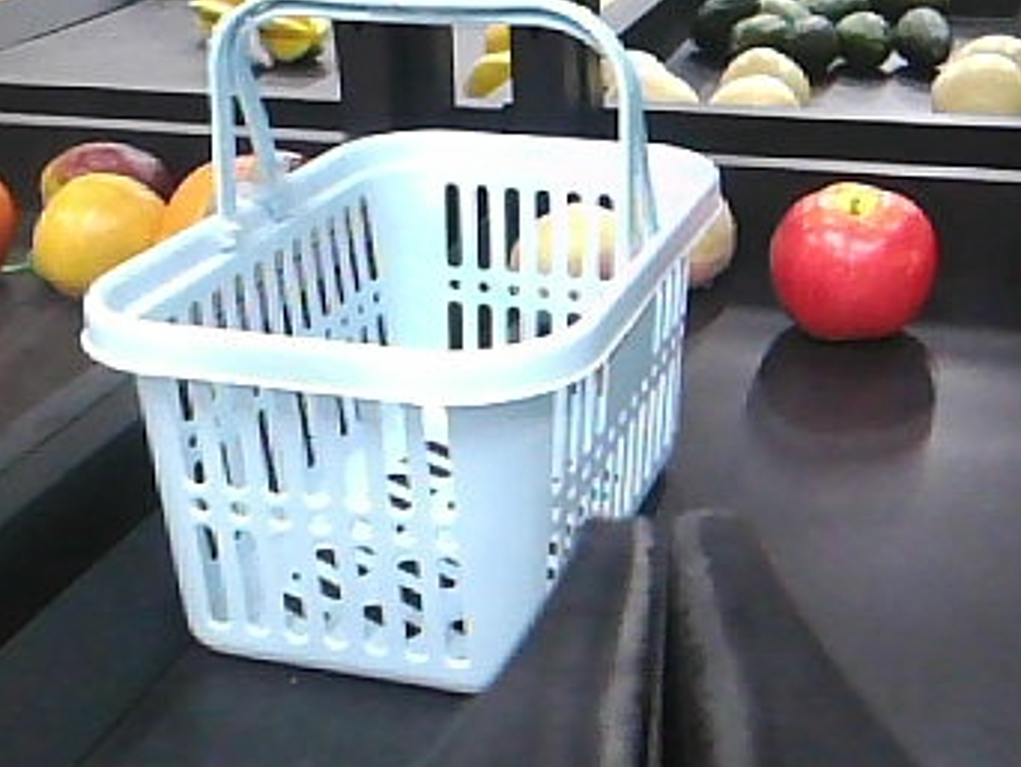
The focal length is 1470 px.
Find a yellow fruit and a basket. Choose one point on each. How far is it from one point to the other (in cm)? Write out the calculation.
Yellow fruit: pixel (105, 219), depth ≈ 91.2 cm
Basket: pixel (398, 392), depth ≈ 48.6 cm
Offset across the image ≈ 26.1 cm
Depth offset = 91.2 - 48.6 = 42.6 cm
Distance = sqrt(offset across the image^2 + depth offset^2) = sqrt(26.1^2 + 42.6^2) = 50.0 cm
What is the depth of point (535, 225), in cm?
76.4
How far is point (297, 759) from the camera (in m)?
0.533
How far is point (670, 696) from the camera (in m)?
0.098
